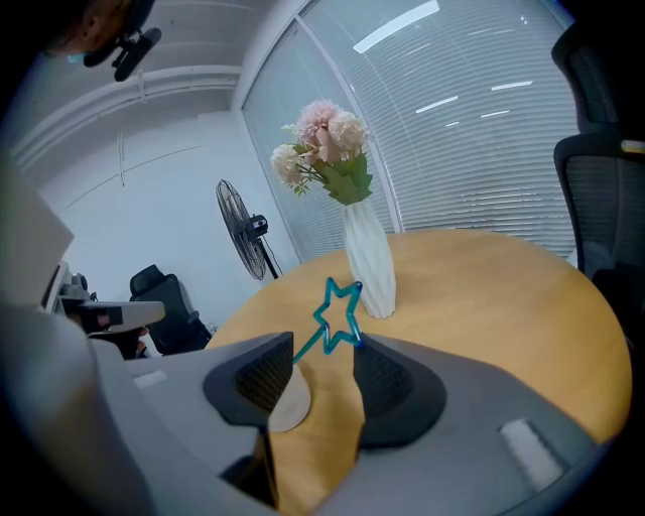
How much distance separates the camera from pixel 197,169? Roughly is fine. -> about 118 centimeters
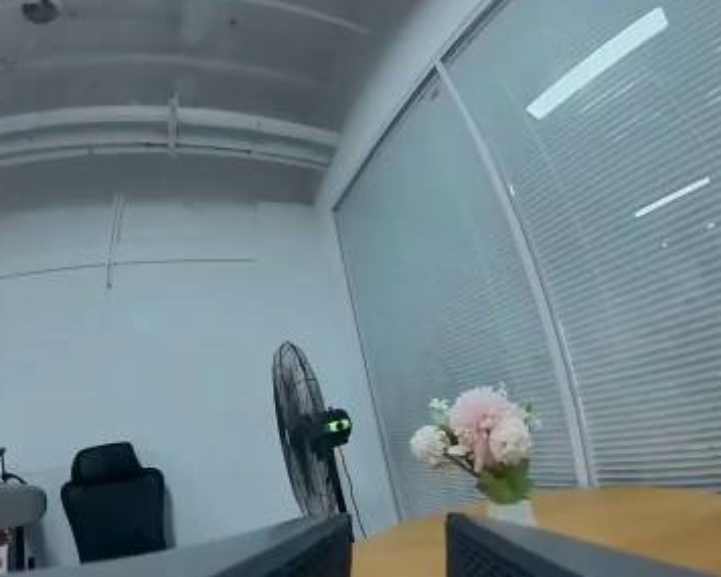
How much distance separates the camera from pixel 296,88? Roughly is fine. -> about 245 centimeters
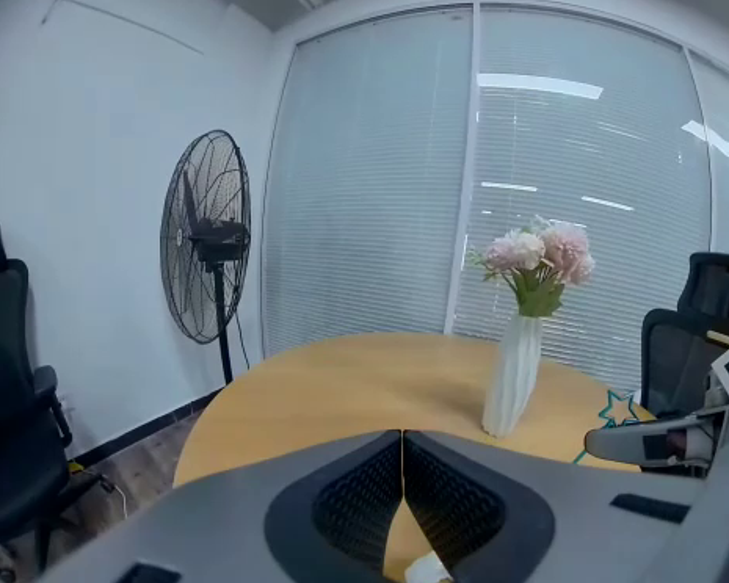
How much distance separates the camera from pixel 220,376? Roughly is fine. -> about 148 centimeters
